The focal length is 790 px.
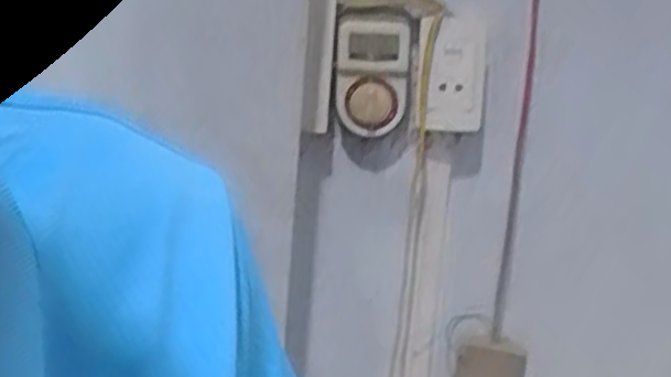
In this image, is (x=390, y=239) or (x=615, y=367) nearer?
(x=390, y=239)

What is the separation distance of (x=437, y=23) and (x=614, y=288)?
469 mm

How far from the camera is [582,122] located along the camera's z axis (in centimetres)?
103.6

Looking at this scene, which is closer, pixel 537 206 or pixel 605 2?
pixel 605 2

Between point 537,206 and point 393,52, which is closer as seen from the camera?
point 393,52

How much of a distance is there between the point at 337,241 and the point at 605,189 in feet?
1.18

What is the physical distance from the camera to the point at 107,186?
26.0 cm

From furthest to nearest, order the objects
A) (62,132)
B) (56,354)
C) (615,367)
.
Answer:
(615,367)
(62,132)
(56,354)

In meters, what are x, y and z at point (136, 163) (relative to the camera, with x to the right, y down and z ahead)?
(-0.068, -0.009, 0.273)

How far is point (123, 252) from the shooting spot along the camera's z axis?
0.25m

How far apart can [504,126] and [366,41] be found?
0.625 feet

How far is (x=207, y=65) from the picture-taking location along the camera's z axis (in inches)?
30.81

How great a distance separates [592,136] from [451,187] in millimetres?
244

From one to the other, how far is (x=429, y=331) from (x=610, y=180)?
312 mm

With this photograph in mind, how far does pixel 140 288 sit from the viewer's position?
0.25 meters

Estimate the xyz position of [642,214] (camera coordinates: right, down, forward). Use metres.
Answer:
(0.384, 0.032, 0.981)

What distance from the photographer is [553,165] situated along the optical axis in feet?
3.58

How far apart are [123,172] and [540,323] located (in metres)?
1.01

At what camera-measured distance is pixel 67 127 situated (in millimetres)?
261

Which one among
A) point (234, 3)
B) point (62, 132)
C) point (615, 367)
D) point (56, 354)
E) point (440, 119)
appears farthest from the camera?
point (615, 367)

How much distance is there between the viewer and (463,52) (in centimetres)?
82.2

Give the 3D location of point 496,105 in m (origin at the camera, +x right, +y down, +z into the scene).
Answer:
(0.179, -0.093, 0.880)

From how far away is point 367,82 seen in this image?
83.3 cm
